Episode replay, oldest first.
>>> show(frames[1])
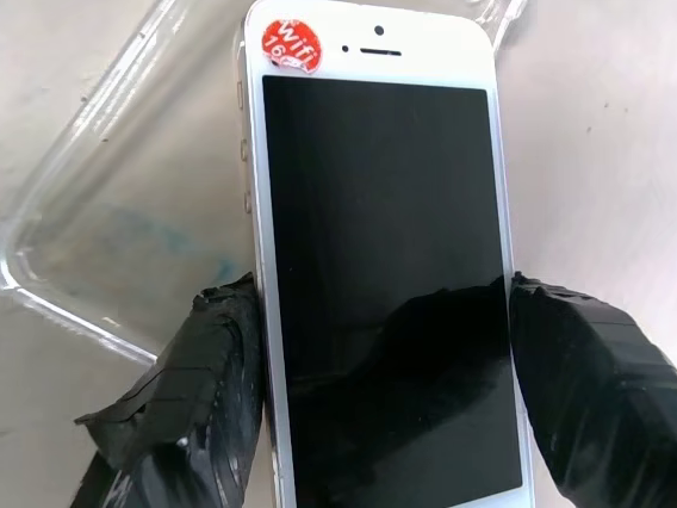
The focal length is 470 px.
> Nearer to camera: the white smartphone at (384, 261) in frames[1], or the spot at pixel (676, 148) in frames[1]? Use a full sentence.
Between the white smartphone at (384, 261) in frames[1] and the spot at pixel (676, 148) in frames[1], the one closer to the camera is the white smartphone at (384, 261) in frames[1].
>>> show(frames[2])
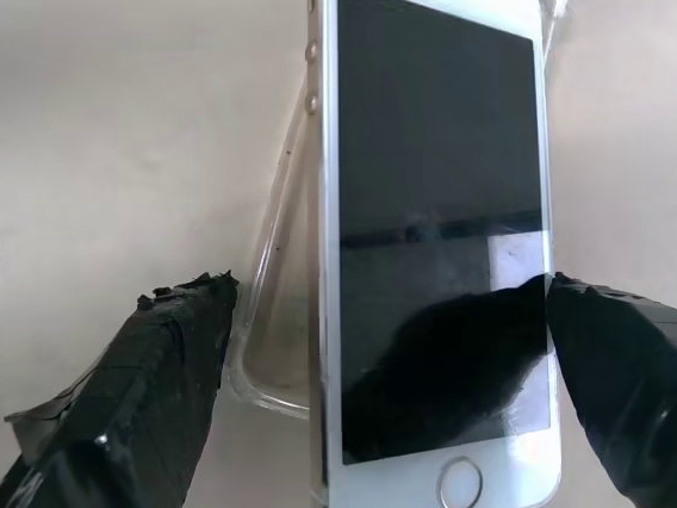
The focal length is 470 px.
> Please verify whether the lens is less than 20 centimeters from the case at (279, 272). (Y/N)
Y
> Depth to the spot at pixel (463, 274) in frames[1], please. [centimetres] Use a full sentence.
The depth of the spot at pixel (463, 274) in frames[1] is 9.8 centimeters.
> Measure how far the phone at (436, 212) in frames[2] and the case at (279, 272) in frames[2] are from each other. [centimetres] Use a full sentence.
A string stretched from the phone at (436, 212) in frames[2] to the case at (279, 272) in frames[2] would measure 3.6 centimeters.
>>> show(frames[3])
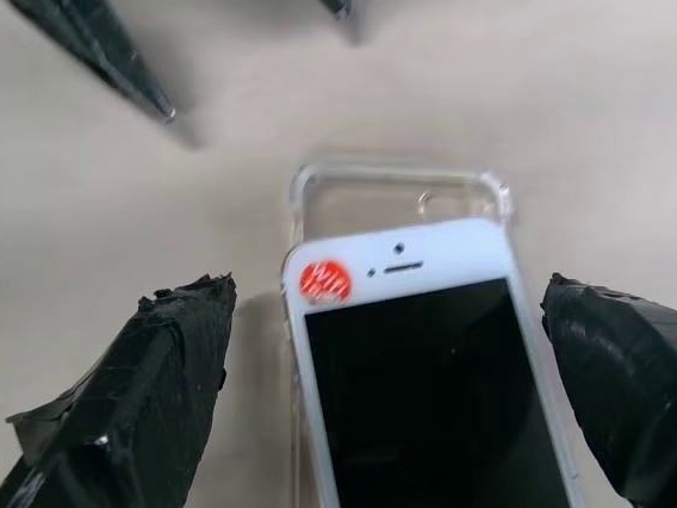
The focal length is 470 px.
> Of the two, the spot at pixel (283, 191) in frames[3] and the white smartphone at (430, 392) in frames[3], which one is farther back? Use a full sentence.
From the camera's viewpoint, the farther of the spot at pixel (283, 191) in frames[3] and the white smartphone at (430, 392) in frames[3] is the spot at pixel (283, 191) in frames[3].
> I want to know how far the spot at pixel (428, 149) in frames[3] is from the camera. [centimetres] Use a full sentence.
The depth of the spot at pixel (428, 149) in frames[3] is 13.6 centimeters.
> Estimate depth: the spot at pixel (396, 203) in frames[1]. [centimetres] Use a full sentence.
Looking through the camera, the spot at pixel (396, 203) in frames[1] is about 9.5 centimeters away.
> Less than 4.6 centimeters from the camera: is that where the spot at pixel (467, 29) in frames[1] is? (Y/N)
N
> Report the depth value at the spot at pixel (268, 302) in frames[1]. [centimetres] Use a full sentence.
The range from the camera to the spot at pixel (268, 302) in frames[1] is 8.4 centimeters.
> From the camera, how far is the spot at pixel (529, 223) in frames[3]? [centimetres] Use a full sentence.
From where the picture was taken, the spot at pixel (529, 223) in frames[3] is about 13.4 centimeters away.
